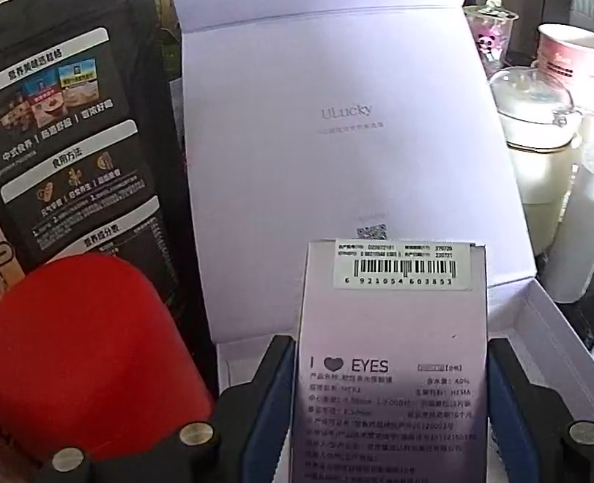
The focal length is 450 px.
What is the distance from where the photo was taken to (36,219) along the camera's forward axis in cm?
21.8

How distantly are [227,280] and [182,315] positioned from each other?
0.054 metres

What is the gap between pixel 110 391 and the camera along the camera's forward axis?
15.8cm

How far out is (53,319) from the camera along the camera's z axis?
173 millimetres

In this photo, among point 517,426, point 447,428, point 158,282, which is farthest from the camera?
point 158,282

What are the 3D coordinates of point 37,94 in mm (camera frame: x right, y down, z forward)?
(-141, -74, 200)

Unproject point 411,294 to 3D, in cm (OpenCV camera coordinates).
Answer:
(3.0, 1.4, 11.4)

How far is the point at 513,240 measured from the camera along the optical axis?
0.283m

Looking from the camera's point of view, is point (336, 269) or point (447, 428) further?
point (336, 269)

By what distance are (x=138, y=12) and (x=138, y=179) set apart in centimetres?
9.3

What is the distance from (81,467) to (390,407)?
7.3 cm

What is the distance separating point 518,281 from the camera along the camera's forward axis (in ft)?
0.918

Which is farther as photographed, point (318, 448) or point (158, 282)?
point (158, 282)

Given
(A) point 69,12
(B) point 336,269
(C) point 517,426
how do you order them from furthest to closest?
(A) point 69,12 > (B) point 336,269 > (C) point 517,426

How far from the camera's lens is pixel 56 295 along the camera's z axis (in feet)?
0.600

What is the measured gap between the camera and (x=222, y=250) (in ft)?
0.918

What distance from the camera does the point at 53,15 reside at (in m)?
0.189

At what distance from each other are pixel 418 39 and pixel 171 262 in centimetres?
23.7

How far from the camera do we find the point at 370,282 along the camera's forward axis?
117 mm

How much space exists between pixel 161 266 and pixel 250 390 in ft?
0.640

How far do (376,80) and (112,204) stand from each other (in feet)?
0.634

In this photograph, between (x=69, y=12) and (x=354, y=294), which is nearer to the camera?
(x=354, y=294)

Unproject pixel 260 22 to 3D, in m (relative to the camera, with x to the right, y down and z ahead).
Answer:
(-0.033, -0.161, 0.306)
